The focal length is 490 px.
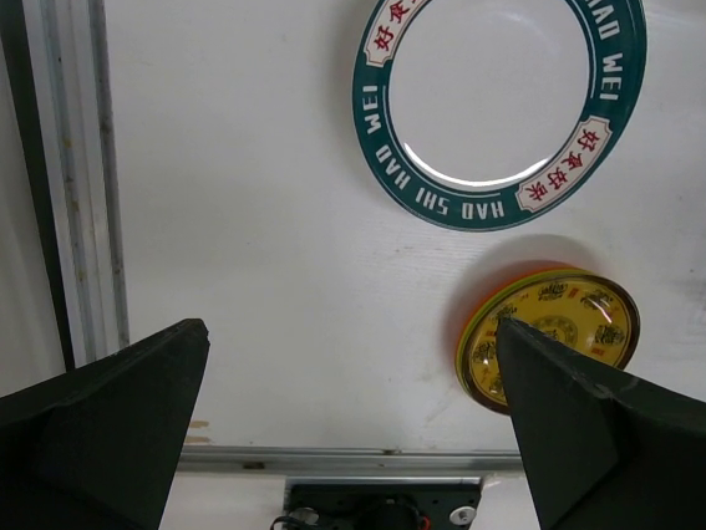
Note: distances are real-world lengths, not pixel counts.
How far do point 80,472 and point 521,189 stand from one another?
0.309 metres

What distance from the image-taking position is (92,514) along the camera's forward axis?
0.090m

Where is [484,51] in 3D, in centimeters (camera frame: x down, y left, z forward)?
(-13.2, -8.2, 30.0)

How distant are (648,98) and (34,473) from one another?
0.393 m

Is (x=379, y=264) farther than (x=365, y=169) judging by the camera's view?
Yes

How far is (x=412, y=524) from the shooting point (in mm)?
479

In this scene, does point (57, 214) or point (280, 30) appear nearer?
point (280, 30)

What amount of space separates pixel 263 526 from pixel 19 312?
0.306 m

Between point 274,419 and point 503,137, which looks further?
point 274,419

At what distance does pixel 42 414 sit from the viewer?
78mm

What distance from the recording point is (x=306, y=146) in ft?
1.074

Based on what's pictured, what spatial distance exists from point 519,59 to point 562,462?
274 millimetres

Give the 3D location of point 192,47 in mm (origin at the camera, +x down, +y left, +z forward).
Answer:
(-130, 96, 295)

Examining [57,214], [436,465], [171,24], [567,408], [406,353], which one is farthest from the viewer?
[436,465]

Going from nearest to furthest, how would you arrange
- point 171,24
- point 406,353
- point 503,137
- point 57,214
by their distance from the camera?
point 171,24 < point 503,137 < point 57,214 < point 406,353

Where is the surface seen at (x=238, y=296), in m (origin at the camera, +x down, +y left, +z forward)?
(0.024, 0.087, 0.374)

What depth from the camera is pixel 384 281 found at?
380mm

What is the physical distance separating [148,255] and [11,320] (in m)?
0.126

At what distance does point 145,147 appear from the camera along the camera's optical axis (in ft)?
1.045

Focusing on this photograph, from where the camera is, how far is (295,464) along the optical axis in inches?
18.19

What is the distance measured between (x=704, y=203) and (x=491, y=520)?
387 mm

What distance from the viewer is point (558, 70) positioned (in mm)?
307

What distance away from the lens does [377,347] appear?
40.9 centimetres
